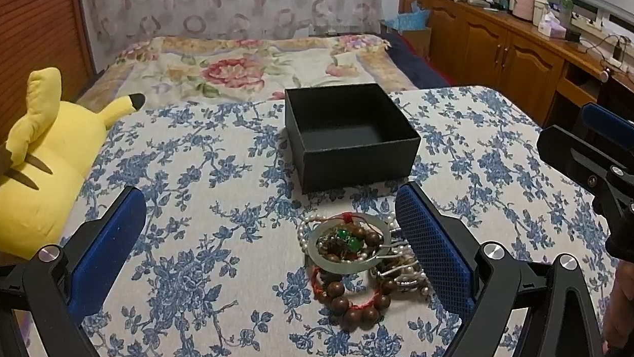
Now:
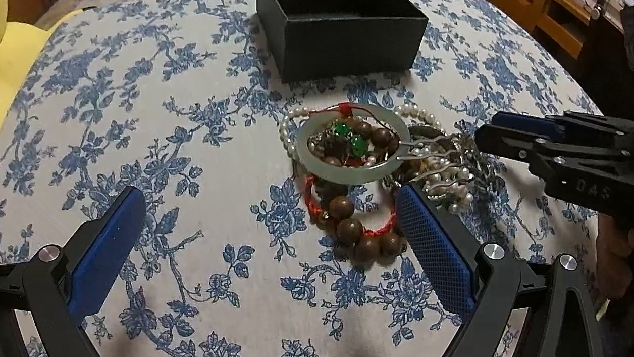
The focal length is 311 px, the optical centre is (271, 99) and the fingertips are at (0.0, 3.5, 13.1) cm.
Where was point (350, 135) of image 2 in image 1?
[347, 238]
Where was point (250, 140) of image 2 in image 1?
[275, 239]
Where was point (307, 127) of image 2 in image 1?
[318, 230]
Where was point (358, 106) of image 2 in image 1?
[357, 215]
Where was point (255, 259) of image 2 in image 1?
[273, 321]
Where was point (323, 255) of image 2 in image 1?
[321, 320]
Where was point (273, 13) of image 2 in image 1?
[296, 137]
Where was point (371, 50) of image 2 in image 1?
[374, 166]
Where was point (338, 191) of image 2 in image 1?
[335, 278]
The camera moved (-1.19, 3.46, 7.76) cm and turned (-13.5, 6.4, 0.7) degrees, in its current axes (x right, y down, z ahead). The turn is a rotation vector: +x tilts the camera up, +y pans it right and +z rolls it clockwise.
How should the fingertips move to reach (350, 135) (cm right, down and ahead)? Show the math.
In image 1: (347, 238)
Lens distortion: too large to triangulate
Depth by eye ≈ 19.2 cm
Right of the camera = (x − centre x) × depth ÷ focal length = (350 − 271) × 19.2 ÷ 311 = 4.9 cm
Down from the camera = (y − centre y) × depth ÷ focal length = (135 − 99) × 19.2 ÷ 311 = 2.2 cm
Offset = (right, down, depth) − fingertips = (4.9, 2.2, 19.2) − (0.0, 3.5, 13.1) = (4.9, -1.3, 6.1) cm
If I closed now, would that point be between the fingertips? no
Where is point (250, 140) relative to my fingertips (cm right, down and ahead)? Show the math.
In image 1: (275, 239)
Lens distortion: too large to triangulate
Depth by eye ≈ 20.8 cm
Right of the camera = (x − centre x) × depth ÷ focal length = (250 − 271) × 20.8 ÷ 311 = -1.4 cm
Down from the camera = (y − centre y) × depth ÷ focal length = (140 − 99) × 20.8 ÷ 311 = 2.7 cm
Offset = (right, down, depth) − fingertips = (-1.4, 2.7, 20.8) − (0.0, 3.5, 13.1) = (-1.4, -0.8, 7.7) cm
If I closed now, would that point be between the fingertips? no
